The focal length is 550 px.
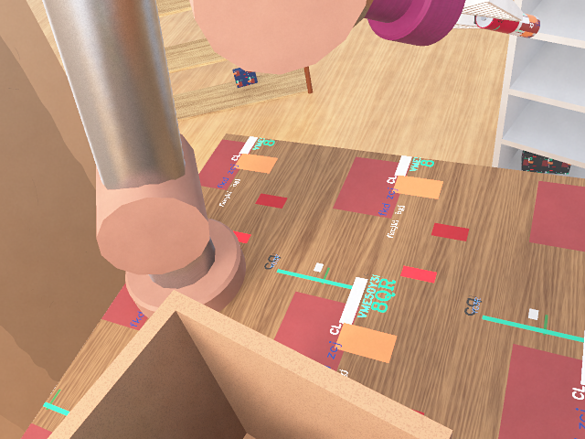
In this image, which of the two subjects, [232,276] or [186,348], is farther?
[232,276]

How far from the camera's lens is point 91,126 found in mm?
466

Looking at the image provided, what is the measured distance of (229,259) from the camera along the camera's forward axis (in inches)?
25.08

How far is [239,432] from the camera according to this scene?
20.33 inches

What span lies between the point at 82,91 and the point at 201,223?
0.164m

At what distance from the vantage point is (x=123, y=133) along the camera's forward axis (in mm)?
462

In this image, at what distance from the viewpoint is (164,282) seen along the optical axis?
2.015 feet

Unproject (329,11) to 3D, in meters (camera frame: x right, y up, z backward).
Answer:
(0.023, 0.128, -0.340)

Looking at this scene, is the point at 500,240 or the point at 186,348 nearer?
the point at 186,348

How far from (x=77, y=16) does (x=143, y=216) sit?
18.6 centimetres

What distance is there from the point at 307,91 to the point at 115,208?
5.610 feet

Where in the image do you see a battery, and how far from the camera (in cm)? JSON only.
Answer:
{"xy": [510, 26], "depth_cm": 52.3}

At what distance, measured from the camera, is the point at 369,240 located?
668 mm

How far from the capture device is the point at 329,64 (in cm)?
223.2

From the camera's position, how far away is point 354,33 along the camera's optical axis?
2.358 m

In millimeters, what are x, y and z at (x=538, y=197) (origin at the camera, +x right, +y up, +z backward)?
(294, 27, -670)

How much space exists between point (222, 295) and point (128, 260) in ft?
0.398

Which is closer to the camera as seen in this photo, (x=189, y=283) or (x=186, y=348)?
(x=186, y=348)
